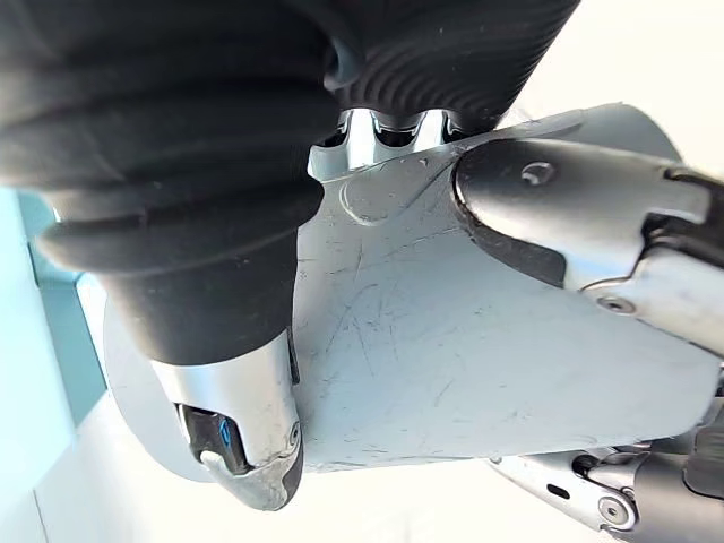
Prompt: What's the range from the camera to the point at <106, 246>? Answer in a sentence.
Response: Measured from the camera, the point at <106, 246> is 4.7 cm away.

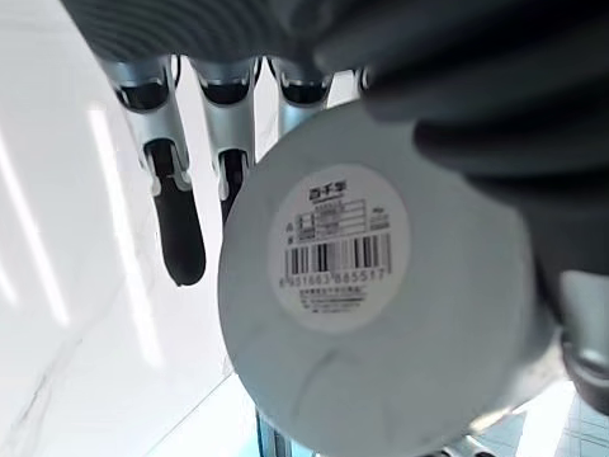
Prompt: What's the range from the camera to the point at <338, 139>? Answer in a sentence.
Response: Measured from the camera, the point at <338, 139> is 8.9 cm away.

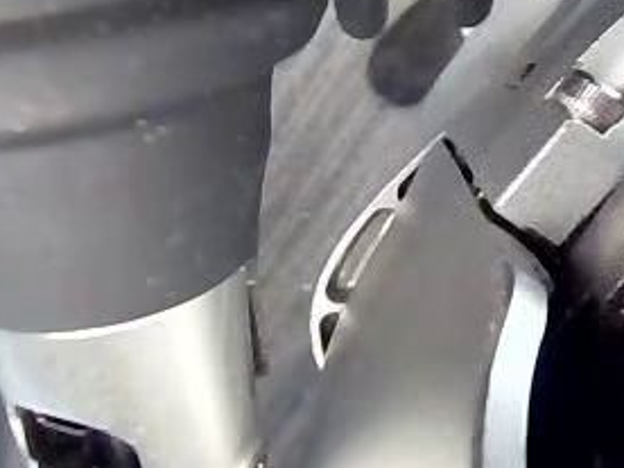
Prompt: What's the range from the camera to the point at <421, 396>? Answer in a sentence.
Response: Measured from the camera, the point at <421, 396> is 8.9 cm away.

